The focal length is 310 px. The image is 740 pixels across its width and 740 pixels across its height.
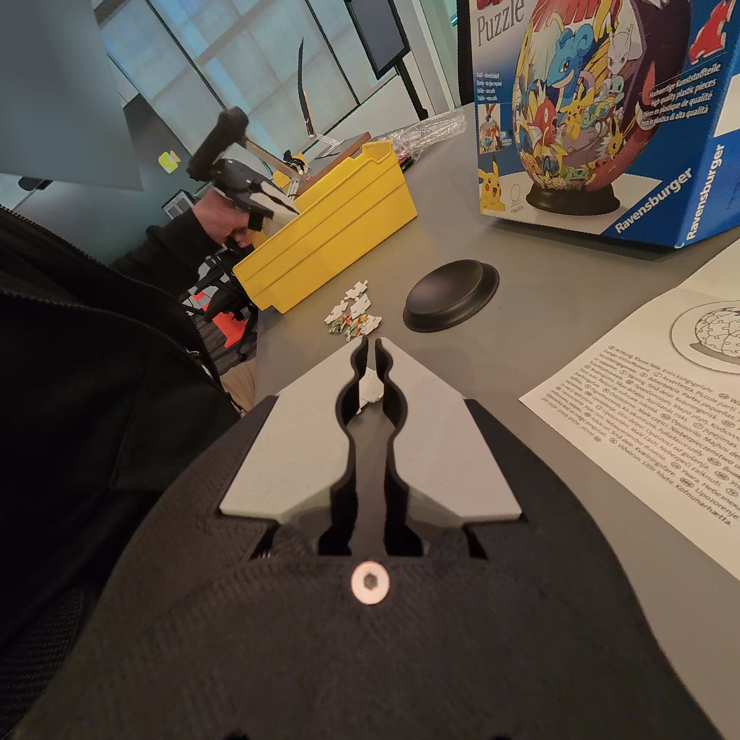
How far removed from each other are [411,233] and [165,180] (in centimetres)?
383.5

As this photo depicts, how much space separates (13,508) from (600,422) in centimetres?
31.2

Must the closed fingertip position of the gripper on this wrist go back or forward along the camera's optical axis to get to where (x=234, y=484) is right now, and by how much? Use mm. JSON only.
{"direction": "back", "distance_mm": 83}

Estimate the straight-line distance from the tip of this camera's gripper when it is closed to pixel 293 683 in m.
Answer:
0.126

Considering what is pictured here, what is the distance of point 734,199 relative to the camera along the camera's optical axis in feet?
0.530

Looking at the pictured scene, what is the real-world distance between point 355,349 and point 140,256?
54.9 cm

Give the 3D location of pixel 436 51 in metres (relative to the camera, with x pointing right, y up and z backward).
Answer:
(0.821, 3.927, -3.832)

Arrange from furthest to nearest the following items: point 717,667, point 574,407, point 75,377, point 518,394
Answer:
point 75,377, point 518,394, point 574,407, point 717,667

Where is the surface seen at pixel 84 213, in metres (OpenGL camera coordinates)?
(-2.700, 1.480, -2.933)

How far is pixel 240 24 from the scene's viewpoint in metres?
3.630

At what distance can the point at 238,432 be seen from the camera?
0.270 ft

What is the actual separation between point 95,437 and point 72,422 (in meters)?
0.017

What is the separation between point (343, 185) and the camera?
42.2 cm

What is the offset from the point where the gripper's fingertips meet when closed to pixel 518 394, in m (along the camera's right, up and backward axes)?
(0.086, -0.029, -0.030)

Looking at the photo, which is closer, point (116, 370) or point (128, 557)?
point (128, 557)

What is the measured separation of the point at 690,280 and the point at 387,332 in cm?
20.9

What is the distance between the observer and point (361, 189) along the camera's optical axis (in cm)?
43.0

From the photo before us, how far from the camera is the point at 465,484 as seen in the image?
2.75 inches

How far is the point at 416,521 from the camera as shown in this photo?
7.1cm

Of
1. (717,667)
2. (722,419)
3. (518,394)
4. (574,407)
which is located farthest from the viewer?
(518,394)

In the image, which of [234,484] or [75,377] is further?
[75,377]

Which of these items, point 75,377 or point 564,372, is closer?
point 564,372

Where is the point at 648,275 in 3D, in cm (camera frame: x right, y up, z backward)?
(16.7, 5.6, -18.6)

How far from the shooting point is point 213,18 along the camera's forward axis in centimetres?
356.0

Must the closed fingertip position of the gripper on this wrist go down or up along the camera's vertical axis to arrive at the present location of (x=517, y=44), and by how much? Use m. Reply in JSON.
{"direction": "up", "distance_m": 0.209}

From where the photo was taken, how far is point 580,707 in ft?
0.126

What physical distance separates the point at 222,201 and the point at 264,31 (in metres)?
5.047
